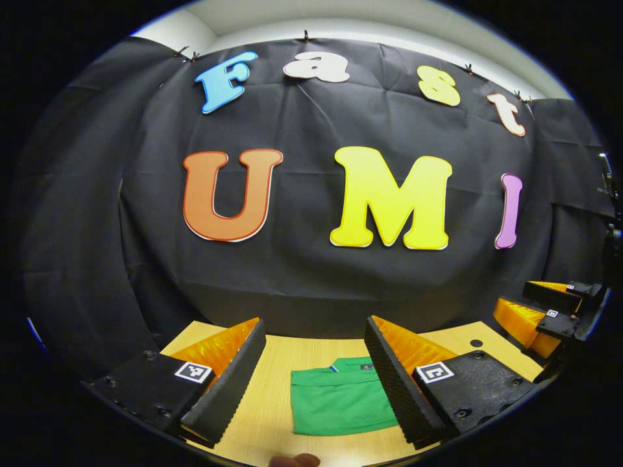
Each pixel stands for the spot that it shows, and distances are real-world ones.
how far apart point (469, 205) and point (230, 222)
68.5 cm
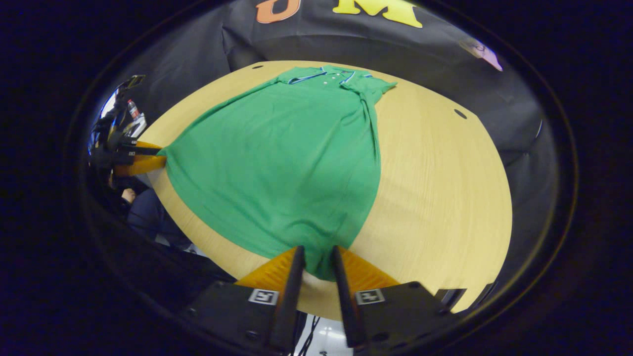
how far apart point (194, 237) and point (268, 249)
10.5 cm
